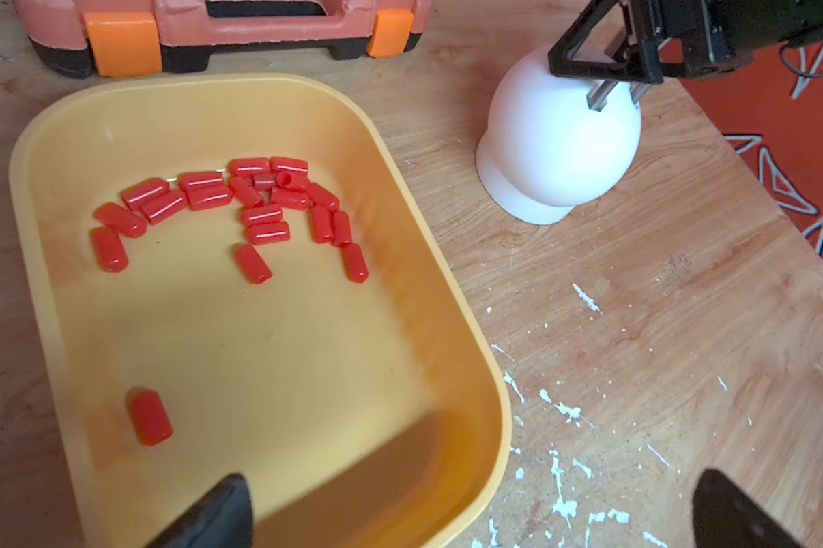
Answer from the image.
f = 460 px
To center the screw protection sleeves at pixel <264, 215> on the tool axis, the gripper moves 127 millimeters to the left and 30 millimeters down.
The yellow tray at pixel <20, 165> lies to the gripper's left.
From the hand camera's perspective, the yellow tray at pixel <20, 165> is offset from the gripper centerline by 26 millimeters up.
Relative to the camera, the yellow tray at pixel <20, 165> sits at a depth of 192 millimeters.
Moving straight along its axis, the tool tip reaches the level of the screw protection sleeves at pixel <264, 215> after 197 millimeters.
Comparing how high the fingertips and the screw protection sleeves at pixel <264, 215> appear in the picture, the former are lower.
